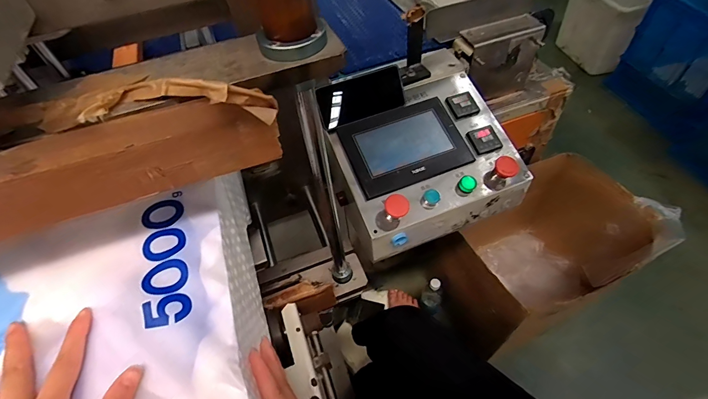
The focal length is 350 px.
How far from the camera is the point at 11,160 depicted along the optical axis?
22.8cm

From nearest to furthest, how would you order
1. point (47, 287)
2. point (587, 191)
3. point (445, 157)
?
1. point (47, 287)
2. point (445, 157)
3. point (587, 191)

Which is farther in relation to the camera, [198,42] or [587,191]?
[587,191]

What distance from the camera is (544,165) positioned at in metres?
1.193

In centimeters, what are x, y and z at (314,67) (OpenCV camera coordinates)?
(-3.0, -10.0, 26.5)

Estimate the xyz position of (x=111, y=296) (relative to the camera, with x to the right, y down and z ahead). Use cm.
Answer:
(-21.6, 8.6, 31.4)

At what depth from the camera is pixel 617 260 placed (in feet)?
3.458

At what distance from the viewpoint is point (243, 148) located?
0.948ft

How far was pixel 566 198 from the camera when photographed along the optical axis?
4.101 feet

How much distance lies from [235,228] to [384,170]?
0.954ft

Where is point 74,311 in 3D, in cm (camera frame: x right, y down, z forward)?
(-24.5, 9.8, 30.9)

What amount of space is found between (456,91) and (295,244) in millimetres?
516

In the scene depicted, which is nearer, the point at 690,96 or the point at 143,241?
the point at 143,241

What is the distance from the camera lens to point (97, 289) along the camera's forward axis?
319 mm

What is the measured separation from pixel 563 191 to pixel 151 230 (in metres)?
1.292

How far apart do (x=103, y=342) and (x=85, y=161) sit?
0.503 ft

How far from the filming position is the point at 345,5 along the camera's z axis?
3.083ft

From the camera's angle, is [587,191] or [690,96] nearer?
[587,191]

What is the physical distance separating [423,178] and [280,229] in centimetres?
41.5

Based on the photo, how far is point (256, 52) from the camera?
0.890 feet

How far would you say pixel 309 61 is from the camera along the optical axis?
10.25 inches

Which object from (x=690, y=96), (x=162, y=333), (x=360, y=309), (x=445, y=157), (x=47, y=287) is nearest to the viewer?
(x=162, y=333)

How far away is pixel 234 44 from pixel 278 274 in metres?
0.433
